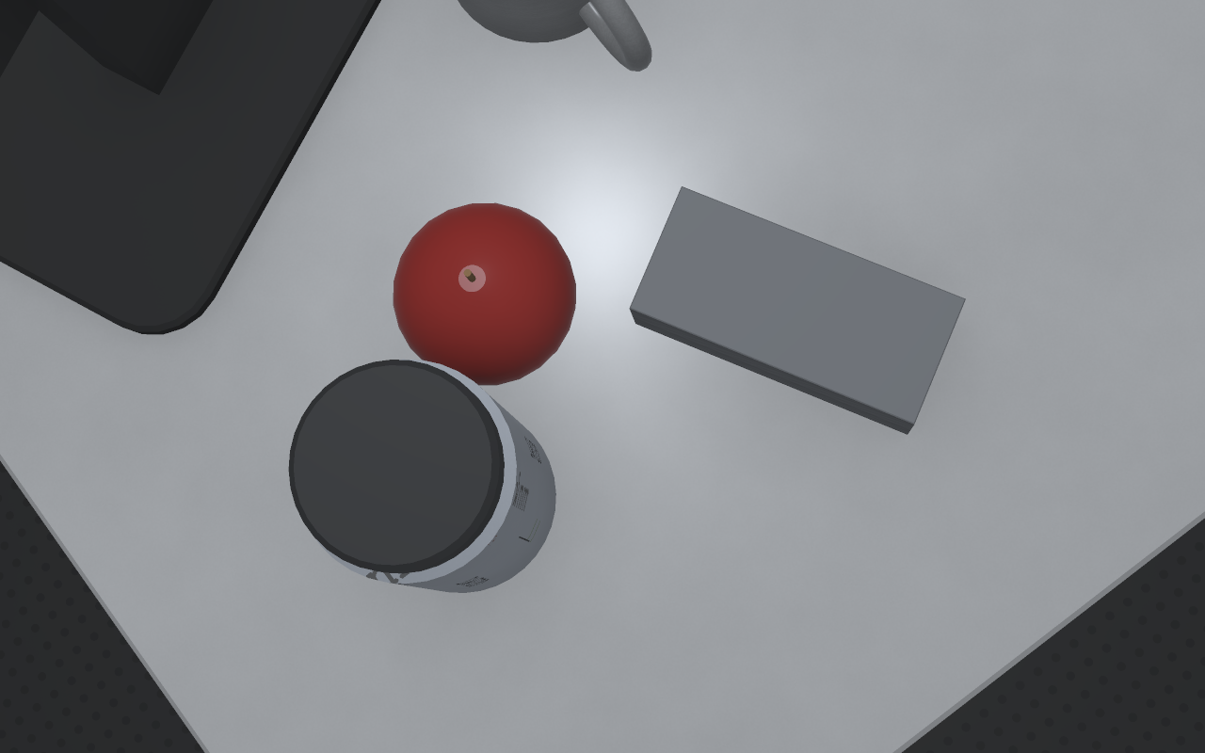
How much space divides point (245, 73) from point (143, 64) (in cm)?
4.0

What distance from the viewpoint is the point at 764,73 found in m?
0.711

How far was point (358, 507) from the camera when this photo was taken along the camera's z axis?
56.2 cm

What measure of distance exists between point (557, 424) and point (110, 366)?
0.555 feet

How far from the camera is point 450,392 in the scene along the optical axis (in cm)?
56.5

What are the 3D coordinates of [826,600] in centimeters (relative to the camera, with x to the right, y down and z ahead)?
(7.9, 8.0, 68.3)

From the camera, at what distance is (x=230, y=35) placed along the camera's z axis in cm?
72.0

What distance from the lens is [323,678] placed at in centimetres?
69.4

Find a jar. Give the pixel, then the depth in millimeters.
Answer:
(421, 478), 562 millimeters

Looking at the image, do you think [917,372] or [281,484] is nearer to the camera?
[917,372]

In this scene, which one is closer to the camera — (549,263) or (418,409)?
(418,409)

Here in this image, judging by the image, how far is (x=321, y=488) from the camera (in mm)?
564

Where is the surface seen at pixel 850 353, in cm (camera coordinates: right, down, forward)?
(8.5, -0.8, 66.0)

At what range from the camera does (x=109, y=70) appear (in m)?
0.722

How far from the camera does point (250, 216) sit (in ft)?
2.331

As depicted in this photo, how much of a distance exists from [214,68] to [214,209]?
5.4 cm

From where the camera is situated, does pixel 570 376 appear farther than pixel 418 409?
Yes

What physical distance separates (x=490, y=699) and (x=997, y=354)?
0.720 feet
